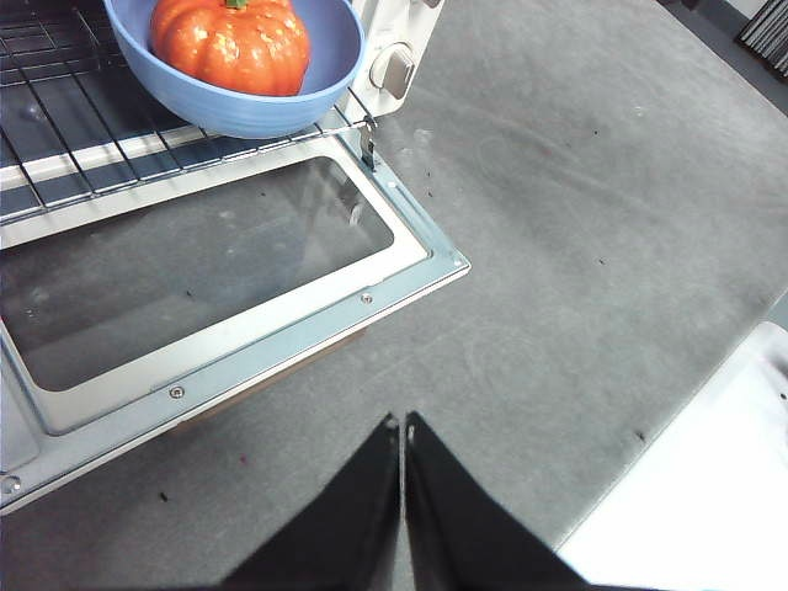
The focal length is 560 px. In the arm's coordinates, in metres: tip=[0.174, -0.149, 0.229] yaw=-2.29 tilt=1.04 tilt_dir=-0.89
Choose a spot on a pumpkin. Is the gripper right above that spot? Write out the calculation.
Pumpkin: at (232, 42)
Going straight down, the gripper lands: below the image
Error right in the image ~ -0.077 m
Error up in the image ~ 0.233 m
Image right, in the arm's axes = (cos(yaw), sin(yaw)) = (cos(-2.29), sin(-2.29)) = (-0.659, -0.752)
Image up, in the arm's axes = (-sin(yaw), cos(yaw)) = (0.752, -0.659)
Move = error right * image right + error up * image up = -0.077 * (-0.659, -0.752) + 0.233 * (0.752, -0.659) = (0.226, -0.096) m
New position = tip + move = (0.174, -0.149) + (0.226, -0.096) = (0.400, -0.245) m
Length of the move = sqrt(0.226**2 + (-0.096)**2) = 0.246 m
Lined up (within 0.02 m)? 0.246 >= 0.02, so no
